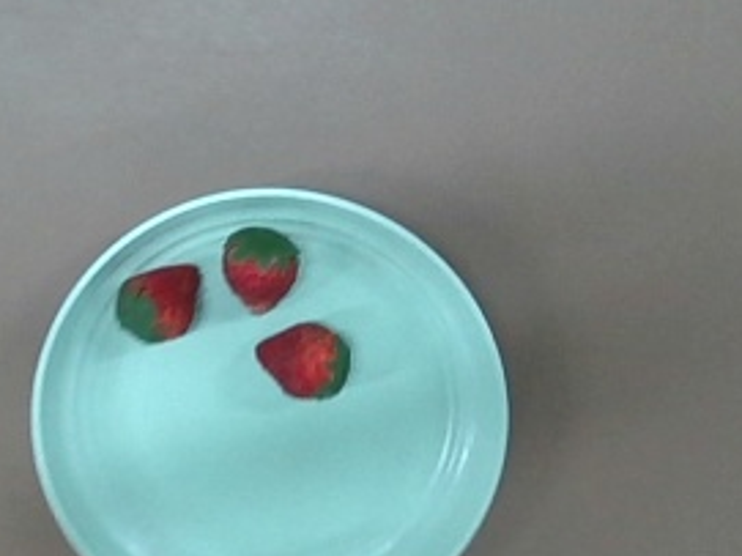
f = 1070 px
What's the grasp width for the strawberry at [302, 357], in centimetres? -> I'd estimate 3.0 centimetres.
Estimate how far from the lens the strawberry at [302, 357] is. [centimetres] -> 42.9 centimetres.
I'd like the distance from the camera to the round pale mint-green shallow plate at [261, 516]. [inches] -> Depth: 18.6 inches.
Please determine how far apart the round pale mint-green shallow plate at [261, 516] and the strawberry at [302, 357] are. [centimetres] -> I'd say 8.4 centimetres.
